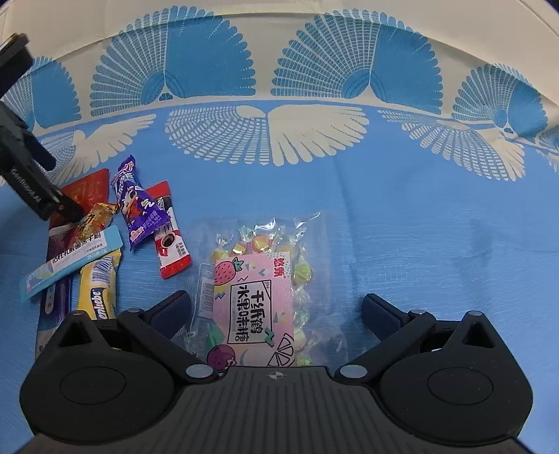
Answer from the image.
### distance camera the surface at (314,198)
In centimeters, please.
20.4

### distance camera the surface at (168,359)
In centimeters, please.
6.1

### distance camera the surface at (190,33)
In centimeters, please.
26.8

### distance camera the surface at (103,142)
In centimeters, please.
29.9

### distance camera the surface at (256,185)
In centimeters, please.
21.7

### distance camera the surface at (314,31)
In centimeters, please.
27.6

